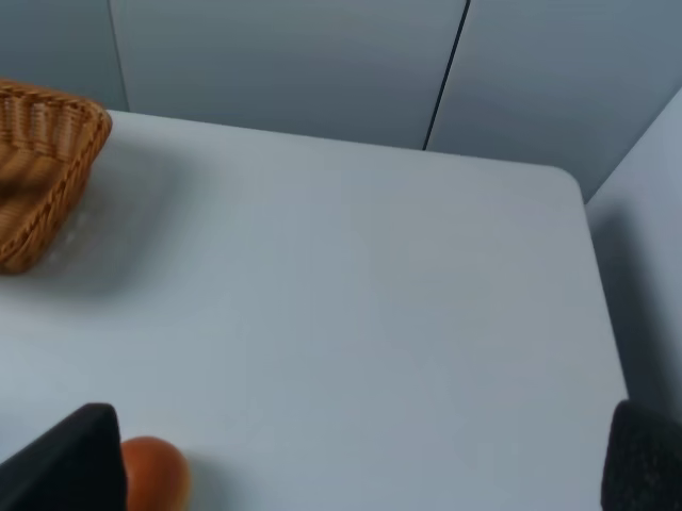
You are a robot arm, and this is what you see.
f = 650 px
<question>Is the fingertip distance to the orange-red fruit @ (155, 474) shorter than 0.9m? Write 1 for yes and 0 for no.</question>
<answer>1</answer>
